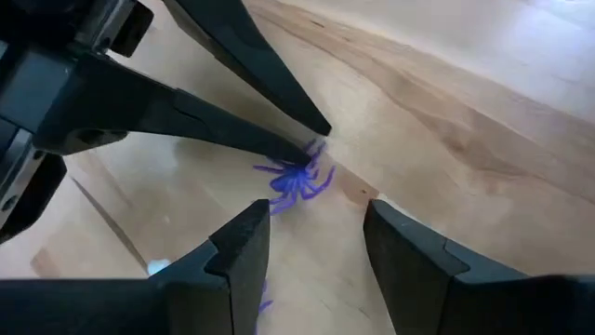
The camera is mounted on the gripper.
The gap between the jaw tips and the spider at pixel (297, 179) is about 0.8in.
